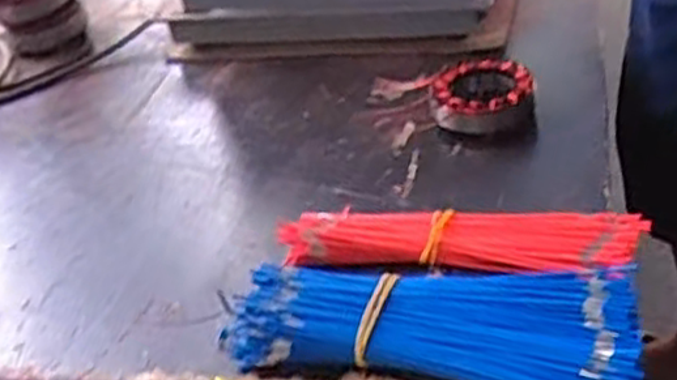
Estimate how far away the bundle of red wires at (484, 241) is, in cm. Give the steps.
Edge pixels: (276, 237), (639, 244)
Actual size ≈ 24.8 cm
Size in the image = √((639 - 276)² + (244 - 237)²) = 363 px
Focal length ≈ 900 px
Distance = focal length · actual size / size in the image = 900 · 24.8 / 363 = 61.5 cm
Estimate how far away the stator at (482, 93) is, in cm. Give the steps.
Edge pixels: (429, 92), (535, 92)
Actual size ≈ 9.0 cm
Size in the image = 535 - 429 = 106 px
Distance = focal length · actual size / size in the image = 900 · 9.0 / 106 = 76.4 cm
